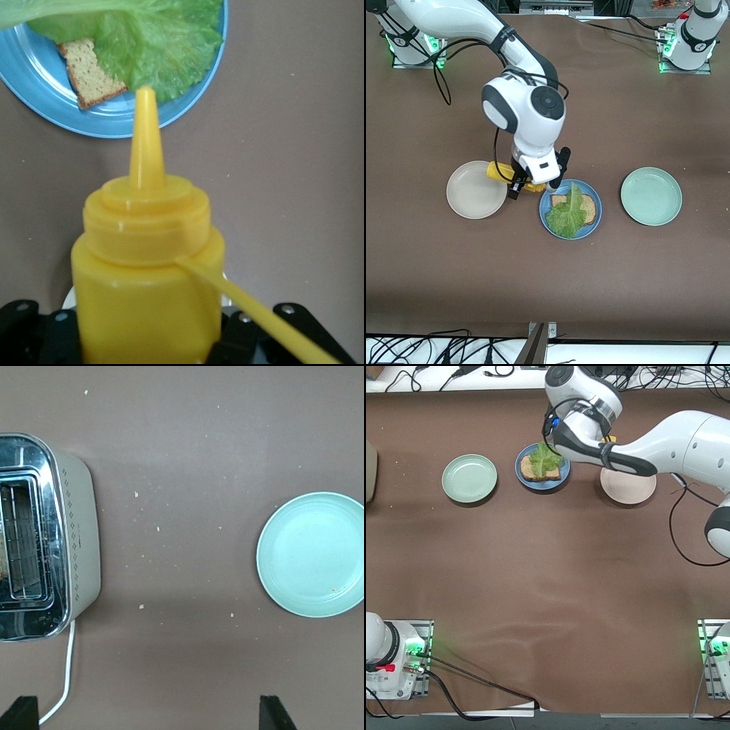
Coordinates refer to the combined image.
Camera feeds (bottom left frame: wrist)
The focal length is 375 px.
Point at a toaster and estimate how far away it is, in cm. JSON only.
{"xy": [17, 533], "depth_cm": 47.0}
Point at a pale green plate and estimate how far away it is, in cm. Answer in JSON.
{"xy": [320, 555], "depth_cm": 59.9}
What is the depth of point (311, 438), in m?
0.581
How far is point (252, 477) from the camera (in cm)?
59.3
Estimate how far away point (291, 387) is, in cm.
57.3
